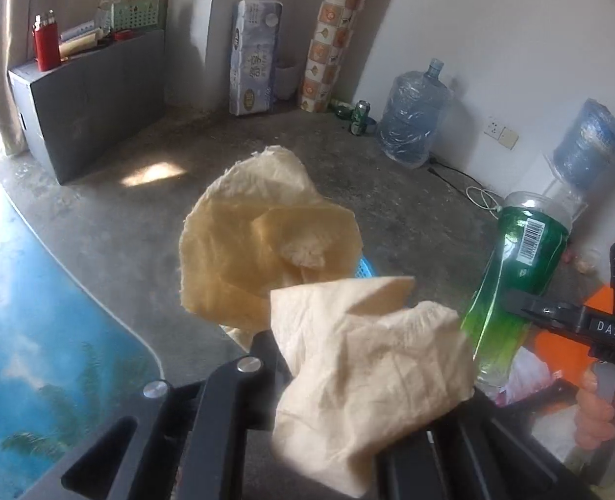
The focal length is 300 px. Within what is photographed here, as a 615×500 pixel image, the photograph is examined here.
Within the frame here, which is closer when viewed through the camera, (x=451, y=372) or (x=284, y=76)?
(x=451, y=372)

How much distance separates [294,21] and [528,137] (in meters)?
1.266

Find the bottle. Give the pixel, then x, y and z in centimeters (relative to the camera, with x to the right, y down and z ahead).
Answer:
(519, 275), at (17.5, 2.3, 20.5)

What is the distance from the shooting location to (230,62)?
1.041 metres

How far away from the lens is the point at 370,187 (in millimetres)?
1082

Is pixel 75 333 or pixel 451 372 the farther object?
pixel 75 333

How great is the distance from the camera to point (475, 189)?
1.280 metres

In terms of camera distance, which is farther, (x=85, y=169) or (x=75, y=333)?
(x=85, y=169)

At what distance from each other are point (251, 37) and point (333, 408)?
1.249m

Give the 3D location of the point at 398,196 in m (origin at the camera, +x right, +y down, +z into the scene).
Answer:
(0.345, -0.199, 1.094)

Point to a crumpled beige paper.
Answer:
(308, 294)

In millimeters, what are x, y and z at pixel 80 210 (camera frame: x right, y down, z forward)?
(-704, -111, 735)

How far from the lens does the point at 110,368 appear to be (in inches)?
6.14

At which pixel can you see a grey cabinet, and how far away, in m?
(88,103), 0.701 m

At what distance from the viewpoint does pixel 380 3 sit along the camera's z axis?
0.992 m

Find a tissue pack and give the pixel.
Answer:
[255,59]

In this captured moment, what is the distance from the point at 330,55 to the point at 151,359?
1.336 m

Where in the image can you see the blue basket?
[365, 267]

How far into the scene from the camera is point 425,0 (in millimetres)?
894

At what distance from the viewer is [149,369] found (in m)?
0.165

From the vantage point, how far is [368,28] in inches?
43.44

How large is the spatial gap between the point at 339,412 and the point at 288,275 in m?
0.047
